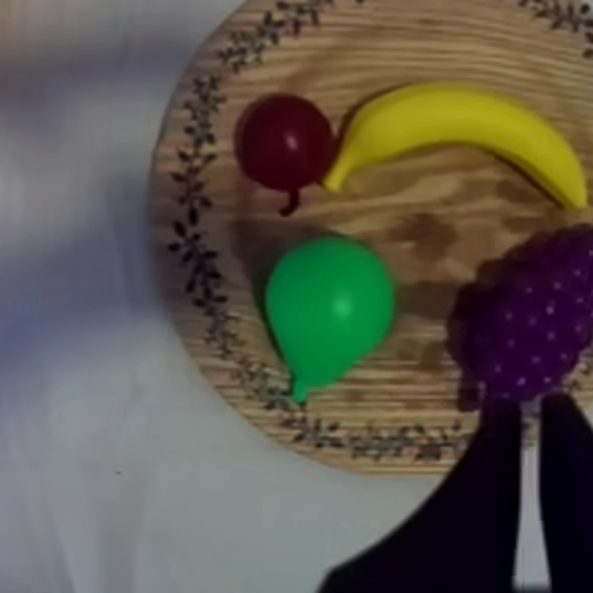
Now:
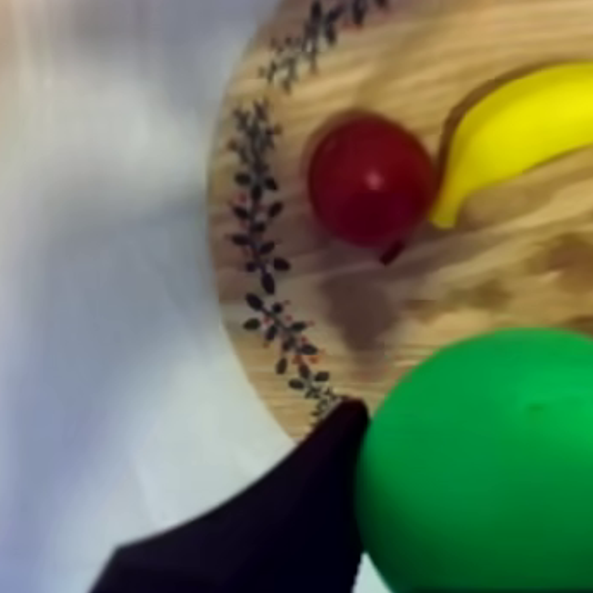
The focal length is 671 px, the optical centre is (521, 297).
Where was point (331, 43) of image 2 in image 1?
[274, 43]
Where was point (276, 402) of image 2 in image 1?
[180, 316]
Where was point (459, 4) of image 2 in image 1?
[367, 32]
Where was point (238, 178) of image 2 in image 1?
[186, 129]
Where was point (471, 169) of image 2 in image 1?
[359, 147]
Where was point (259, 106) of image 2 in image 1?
[213, 78]
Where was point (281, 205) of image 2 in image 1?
[215, 156]
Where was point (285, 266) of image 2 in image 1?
[208, 204]
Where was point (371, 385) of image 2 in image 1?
[257, 312]
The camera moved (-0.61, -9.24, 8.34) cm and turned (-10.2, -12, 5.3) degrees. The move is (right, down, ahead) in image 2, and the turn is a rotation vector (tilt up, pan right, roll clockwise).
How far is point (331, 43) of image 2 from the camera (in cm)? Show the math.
In image 1: (274, 43)
Lens distortion: too large to triangulate
Depth by eye ~ 26.6 cm
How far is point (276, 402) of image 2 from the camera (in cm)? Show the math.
In image 1: (180, 316)
Lens distortion: too large to triangulate
Depth by eye ~ 31.0 cm
